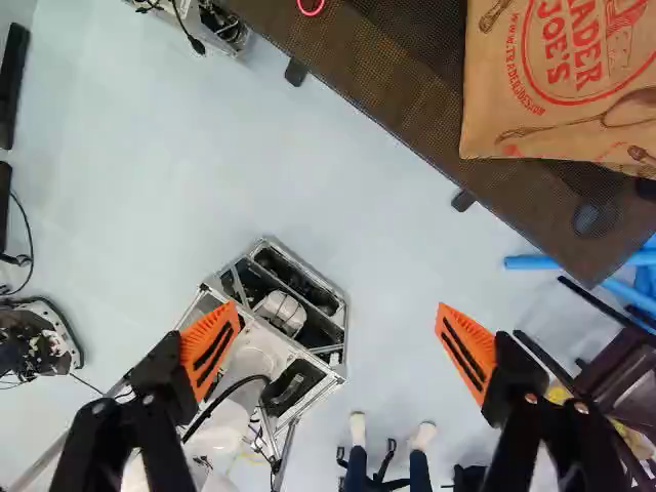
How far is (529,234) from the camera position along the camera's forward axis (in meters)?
0.515

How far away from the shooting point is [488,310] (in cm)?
132.6

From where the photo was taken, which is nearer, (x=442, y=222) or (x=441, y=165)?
(x=441, y=165)

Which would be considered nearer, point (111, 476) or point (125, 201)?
point (111, 476)

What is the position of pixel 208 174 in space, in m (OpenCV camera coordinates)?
(-0.613, -0.388, 1.164)

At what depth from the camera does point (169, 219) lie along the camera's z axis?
1.262 meters

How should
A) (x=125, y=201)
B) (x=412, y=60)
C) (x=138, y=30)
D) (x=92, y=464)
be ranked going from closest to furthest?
(x=92, y=464) → (x=412, y=60) → (x=138, y=30) → (x=125, y=201)

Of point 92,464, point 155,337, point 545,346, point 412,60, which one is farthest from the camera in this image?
point 155,337

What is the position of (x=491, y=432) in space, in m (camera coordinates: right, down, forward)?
(1.076, 1.226, 1.669)

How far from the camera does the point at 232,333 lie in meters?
0.167

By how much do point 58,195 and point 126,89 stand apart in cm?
71.6

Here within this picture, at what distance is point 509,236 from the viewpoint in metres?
1.169

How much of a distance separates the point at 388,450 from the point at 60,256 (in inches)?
96.42

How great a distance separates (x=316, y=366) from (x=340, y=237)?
0.620 meters

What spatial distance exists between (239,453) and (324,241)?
6.412 ft

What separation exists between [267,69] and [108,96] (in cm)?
75.1

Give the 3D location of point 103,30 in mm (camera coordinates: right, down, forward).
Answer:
(-982, -949, 967)

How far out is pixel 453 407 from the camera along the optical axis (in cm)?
160.4

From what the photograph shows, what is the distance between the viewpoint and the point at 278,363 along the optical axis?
78.7 cm

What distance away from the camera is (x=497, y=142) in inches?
14.66

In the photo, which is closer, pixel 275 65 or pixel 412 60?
pixel 412 60

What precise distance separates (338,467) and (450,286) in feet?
5.699

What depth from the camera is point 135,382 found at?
104mm
